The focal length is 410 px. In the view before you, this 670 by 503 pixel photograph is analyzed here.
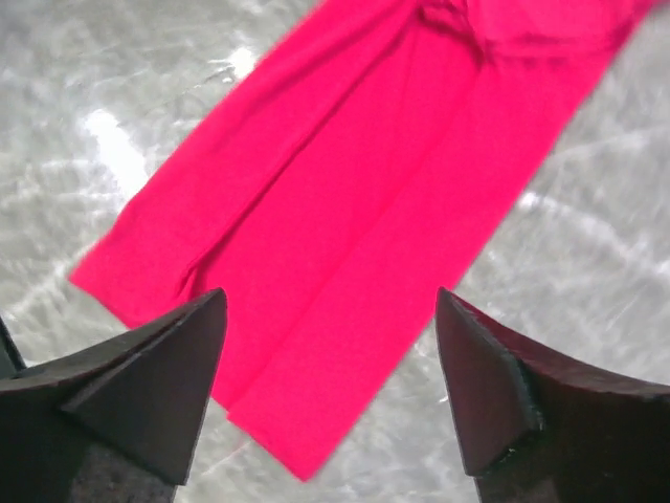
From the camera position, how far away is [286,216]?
34.5cm

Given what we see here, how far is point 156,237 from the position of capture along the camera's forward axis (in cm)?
33.4

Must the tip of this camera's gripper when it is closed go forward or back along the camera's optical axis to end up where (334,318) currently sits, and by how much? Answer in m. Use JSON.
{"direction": "forward", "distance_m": 0.188}

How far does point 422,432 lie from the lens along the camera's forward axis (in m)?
0.337

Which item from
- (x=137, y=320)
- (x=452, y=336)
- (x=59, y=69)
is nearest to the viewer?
(x=452, y=336)

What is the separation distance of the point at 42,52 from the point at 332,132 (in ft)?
0.850

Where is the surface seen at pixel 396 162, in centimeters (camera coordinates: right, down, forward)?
(4.5, -7.4, 35.3)

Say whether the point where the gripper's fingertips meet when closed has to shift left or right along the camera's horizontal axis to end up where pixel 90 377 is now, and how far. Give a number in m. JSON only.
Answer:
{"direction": "left", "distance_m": 0.041}

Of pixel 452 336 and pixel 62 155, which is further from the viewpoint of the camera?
pixel 62 155

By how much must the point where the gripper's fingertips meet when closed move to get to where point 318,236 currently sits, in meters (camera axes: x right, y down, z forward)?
(-0.015, -0.029, 0.196)

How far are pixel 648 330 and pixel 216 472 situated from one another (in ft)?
1.260

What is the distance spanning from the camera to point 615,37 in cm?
36.9

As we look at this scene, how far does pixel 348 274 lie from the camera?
0.341 meters

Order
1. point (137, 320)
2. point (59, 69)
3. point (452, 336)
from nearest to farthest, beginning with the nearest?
point (452, 336), point (137, 320), point (59, 69)

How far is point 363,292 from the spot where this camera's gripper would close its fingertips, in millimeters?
193

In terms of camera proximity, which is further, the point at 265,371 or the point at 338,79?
the point at 338,79

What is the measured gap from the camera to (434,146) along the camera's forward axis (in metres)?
0.354

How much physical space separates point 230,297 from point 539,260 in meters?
0.265

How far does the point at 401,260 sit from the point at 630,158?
0.764 feet

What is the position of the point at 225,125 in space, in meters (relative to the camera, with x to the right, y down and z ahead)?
(-0.100, -0.105, 0.348)

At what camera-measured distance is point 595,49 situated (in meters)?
0.367

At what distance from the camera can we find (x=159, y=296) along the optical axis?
32.5 cm

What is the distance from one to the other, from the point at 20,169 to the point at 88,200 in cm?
6.3

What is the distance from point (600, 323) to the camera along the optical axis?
35.4cm

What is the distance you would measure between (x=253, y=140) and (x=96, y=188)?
13.7 centimetres

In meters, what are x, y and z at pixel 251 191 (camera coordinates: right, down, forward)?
(-0.076, -0.048, 0.342)
